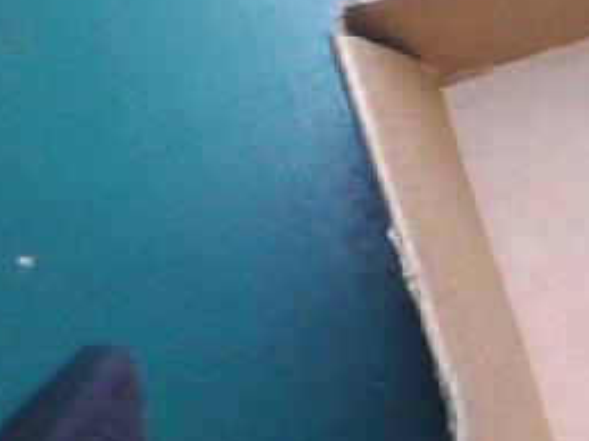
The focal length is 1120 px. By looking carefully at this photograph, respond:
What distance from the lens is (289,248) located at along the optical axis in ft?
1.100

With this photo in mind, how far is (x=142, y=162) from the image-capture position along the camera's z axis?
1.115 ft

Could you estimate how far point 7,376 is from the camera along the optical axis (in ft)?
1.121

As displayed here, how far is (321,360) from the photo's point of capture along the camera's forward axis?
334 mm

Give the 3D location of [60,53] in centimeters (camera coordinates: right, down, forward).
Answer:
(-7.0, -5.1, 34.2)

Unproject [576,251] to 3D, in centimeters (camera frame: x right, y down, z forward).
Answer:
(7.9, 0.9, 31.4)

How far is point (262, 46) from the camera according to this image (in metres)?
0.338

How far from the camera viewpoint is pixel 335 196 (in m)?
0.335

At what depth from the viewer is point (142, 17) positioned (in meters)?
0.341

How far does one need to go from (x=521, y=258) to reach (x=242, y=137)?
0.296 ft

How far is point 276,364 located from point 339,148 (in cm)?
6.6

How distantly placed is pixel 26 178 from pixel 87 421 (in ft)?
0.824

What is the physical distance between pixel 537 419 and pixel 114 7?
0.565ft

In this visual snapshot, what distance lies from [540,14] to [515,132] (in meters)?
0.054

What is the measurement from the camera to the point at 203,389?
337mm

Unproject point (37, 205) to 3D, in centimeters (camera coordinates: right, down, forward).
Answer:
(-7.6, -0.5, 34.2)

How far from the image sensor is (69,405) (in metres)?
0.103

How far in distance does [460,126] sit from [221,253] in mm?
80
